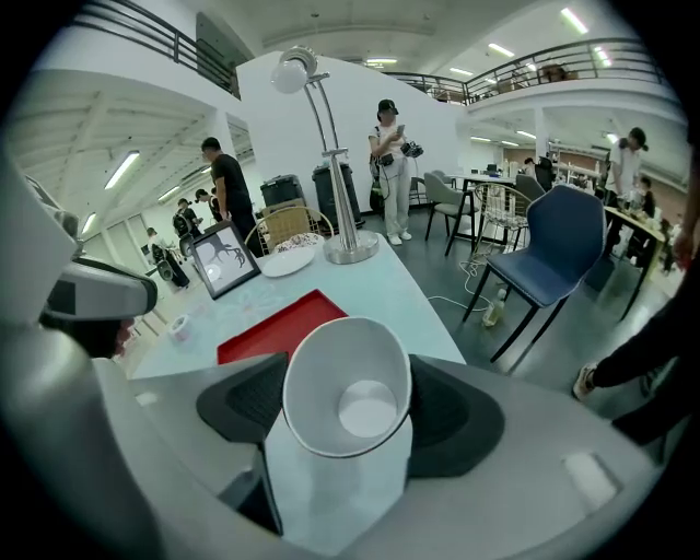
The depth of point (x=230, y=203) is 4.5 ft.
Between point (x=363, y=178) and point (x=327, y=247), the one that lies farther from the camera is point (x=363, y=178).
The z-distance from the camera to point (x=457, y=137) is 7.4 ft.
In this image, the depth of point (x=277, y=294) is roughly 1.1 ft.
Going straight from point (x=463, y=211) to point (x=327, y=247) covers 4.8 ft.
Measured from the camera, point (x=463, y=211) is 4.2 ft away.
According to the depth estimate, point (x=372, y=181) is 8.8 ft from the camera.
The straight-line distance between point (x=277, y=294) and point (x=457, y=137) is 13.0 ft.
